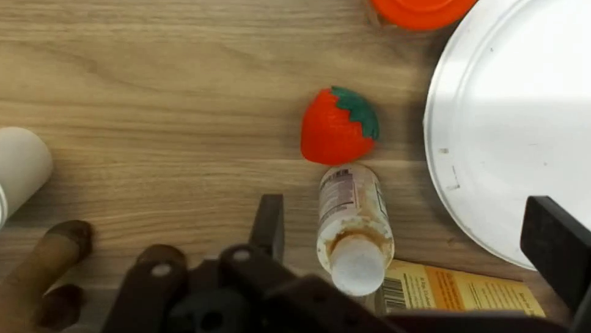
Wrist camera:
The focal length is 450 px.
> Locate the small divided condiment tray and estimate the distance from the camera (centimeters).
I can't tell, because I don't see any small divided condiment tray.
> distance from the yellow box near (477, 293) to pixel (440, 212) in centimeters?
approx. 5.9 centimeters
